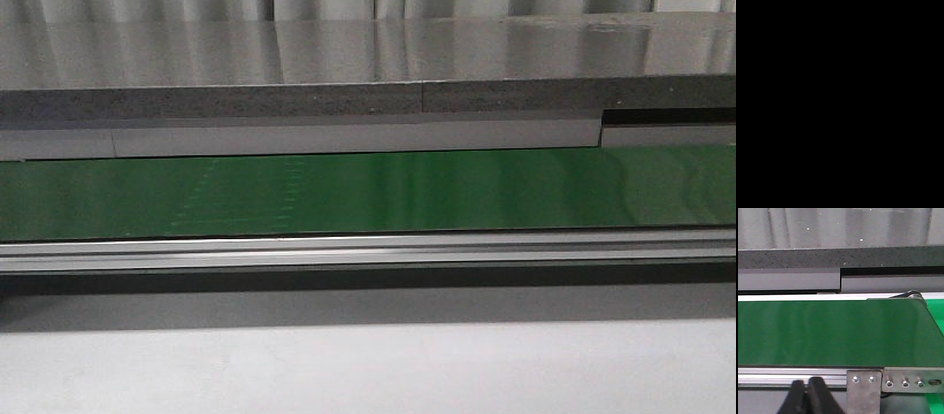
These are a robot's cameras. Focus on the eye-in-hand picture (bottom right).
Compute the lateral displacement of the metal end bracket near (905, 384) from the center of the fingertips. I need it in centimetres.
Right: 9.1 cm
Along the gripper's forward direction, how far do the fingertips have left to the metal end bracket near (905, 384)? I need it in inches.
5.9 in
